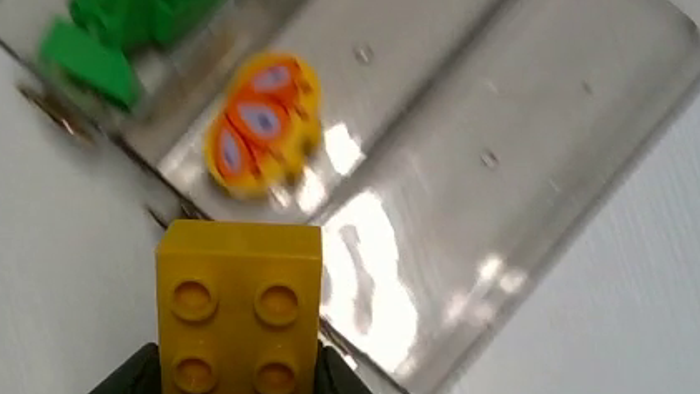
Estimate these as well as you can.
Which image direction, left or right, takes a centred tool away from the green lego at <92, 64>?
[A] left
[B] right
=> [B]
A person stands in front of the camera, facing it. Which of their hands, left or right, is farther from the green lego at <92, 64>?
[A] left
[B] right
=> [A]
